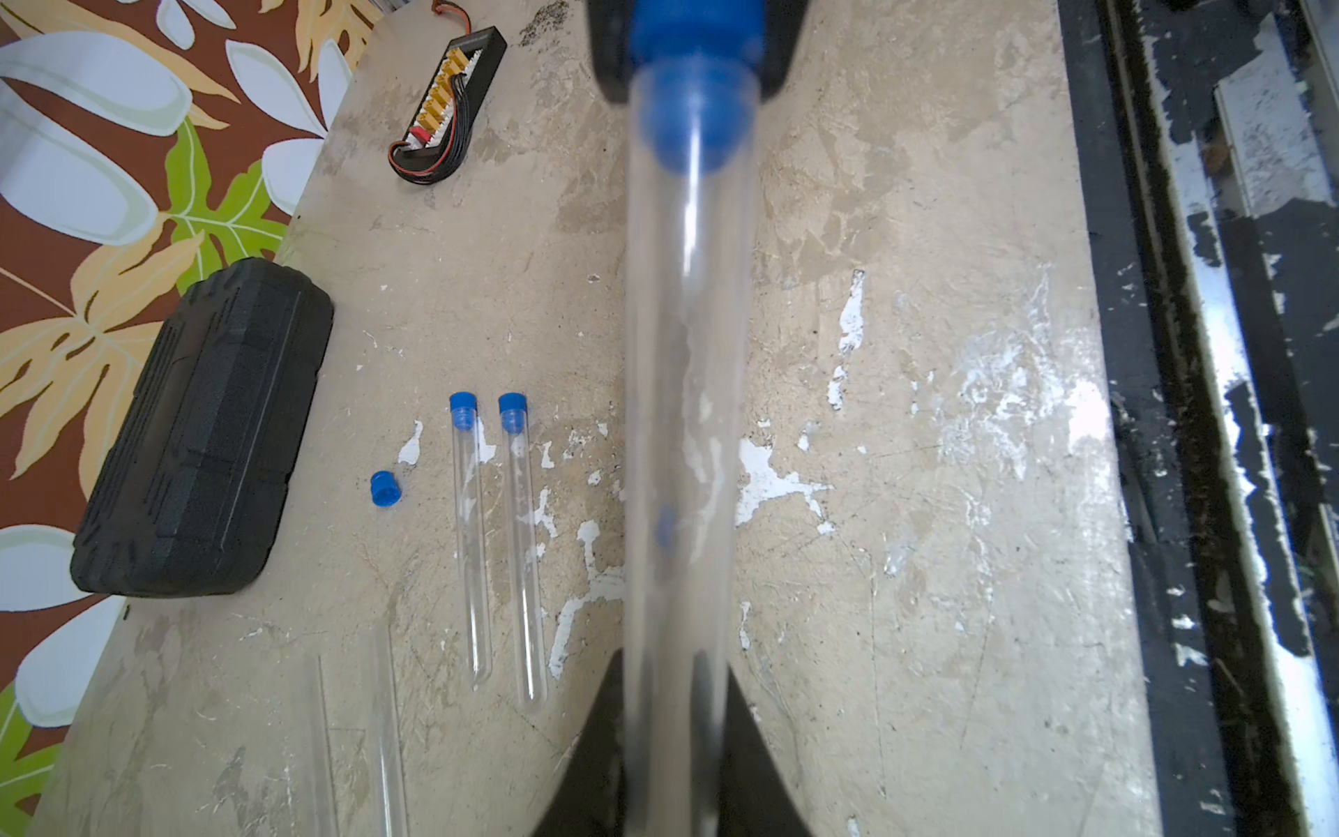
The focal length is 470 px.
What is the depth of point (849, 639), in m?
0.19
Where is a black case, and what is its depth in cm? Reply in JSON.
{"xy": [178, 527], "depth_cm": 30.7}
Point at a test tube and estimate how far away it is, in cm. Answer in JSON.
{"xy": [532, 687], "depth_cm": 23.5}
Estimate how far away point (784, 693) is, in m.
0.19
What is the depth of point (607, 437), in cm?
26.5
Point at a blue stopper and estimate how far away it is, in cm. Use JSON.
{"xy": [383, 480], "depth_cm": 31.5}
